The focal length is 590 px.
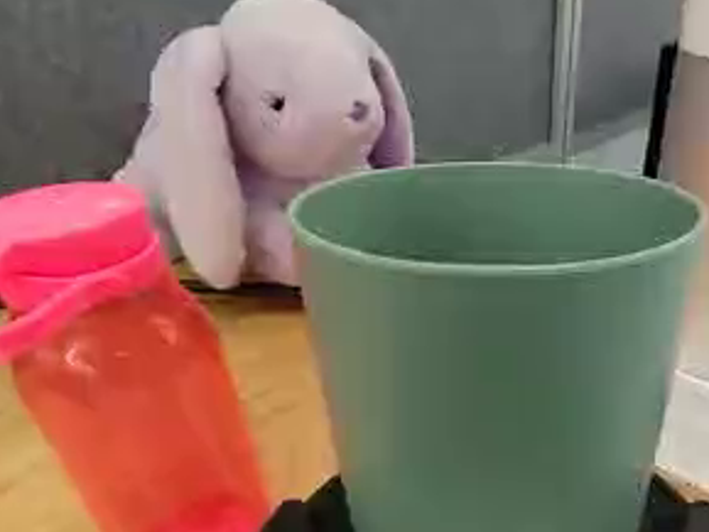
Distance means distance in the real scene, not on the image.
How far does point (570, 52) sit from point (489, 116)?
192mm

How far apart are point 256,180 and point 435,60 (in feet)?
1.422

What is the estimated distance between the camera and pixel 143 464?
0.220m

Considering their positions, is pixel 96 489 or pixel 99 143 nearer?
pixel 96 489

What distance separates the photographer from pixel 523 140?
0.943 metres

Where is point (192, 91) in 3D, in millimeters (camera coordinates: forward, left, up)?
(401, 89, 98)

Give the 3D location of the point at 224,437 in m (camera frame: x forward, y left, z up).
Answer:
(0.236, 0.049, -0.067)

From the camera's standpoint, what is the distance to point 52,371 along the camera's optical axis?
205 millimetres

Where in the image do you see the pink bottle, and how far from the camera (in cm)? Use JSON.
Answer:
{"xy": [155, 427], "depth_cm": 21.6}

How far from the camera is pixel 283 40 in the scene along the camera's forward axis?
1.333ft

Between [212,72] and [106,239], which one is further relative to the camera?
[212,72]

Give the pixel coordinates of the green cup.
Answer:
[491, 359]

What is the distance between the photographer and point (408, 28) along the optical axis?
0.750 metres

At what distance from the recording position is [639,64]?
1.080 metres

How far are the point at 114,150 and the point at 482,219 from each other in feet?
1.671

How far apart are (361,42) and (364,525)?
0.383 meters

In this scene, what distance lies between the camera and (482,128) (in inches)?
34.43

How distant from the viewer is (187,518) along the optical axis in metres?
0.235
